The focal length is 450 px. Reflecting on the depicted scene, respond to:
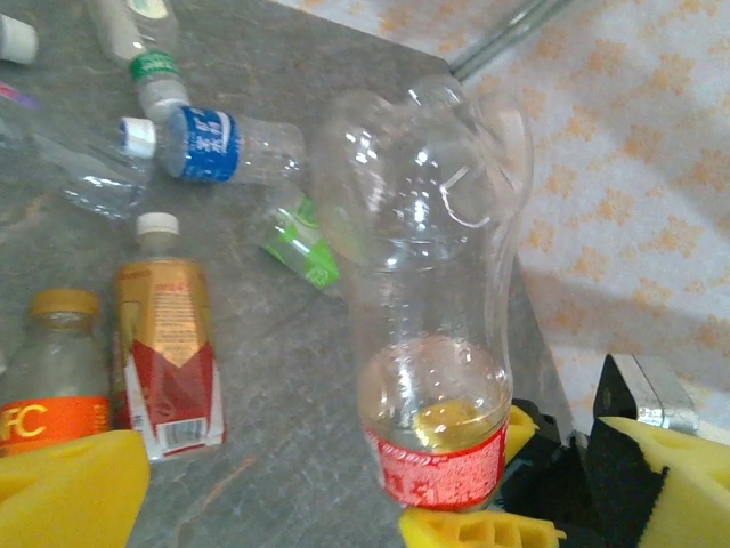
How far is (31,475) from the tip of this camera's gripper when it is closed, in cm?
5.9

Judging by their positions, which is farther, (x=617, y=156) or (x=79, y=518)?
(x=617, y=156)

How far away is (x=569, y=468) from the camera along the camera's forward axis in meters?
0.225

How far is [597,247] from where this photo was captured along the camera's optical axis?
69.5cm

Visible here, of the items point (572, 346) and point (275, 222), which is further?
point (572, 346)

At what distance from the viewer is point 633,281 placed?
661 mm

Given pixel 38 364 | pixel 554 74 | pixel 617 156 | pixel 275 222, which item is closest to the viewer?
pixel 38 364

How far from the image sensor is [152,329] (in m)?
0.302

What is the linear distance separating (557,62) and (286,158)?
53.2 centimetres

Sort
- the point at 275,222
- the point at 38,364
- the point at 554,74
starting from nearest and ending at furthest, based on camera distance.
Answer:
the point at 38,364
the point at 275,222
the point at 554,74

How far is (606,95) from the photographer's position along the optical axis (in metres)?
0.664

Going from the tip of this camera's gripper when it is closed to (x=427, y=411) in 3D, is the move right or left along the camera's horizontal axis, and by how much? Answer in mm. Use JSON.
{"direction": "right", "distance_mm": 24}

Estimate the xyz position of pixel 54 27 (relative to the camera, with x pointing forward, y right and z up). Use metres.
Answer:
(0.383, -0.263, 0.213)

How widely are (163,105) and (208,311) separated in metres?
0.181

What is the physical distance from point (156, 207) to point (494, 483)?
1.133 feet

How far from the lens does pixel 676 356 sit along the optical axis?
0.628 m

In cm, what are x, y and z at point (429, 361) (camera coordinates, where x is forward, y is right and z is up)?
(16.4, 2.6, -3.1)

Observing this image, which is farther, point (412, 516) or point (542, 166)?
point (542, 166)

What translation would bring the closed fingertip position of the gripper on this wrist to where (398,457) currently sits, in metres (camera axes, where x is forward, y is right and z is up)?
(0.080, 0.014, -0.036)

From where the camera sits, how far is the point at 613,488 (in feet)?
0.273

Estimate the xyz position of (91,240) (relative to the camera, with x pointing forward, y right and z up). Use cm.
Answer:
(35.2, -21.2, 2.7)

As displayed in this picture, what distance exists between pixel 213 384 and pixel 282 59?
0.407 metres

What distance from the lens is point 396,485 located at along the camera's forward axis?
18.5 centimetres

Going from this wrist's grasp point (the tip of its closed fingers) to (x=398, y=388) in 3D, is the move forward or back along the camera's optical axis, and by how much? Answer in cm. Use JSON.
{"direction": "forward", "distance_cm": 7.3}

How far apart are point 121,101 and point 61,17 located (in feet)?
0.273

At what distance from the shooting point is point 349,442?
445mm

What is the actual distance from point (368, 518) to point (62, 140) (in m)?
0.415
